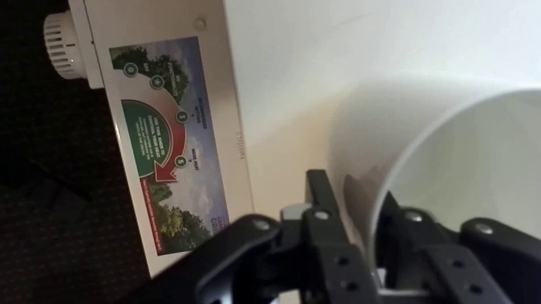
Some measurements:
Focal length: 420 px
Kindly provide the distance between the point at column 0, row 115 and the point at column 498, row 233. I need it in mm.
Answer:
approximately 1086 millimetres
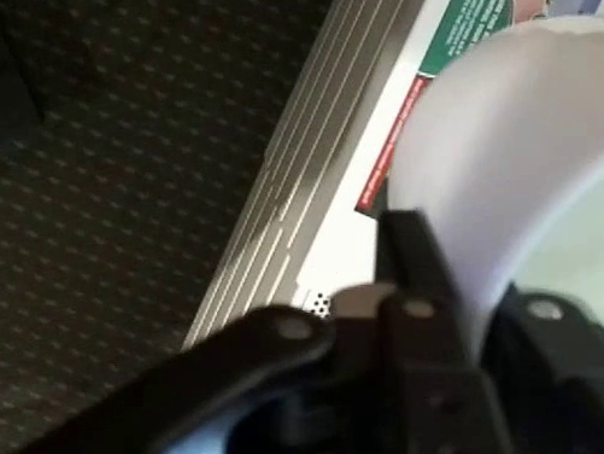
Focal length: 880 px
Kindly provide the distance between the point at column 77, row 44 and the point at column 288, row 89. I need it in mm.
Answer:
approximately 267 millimetres
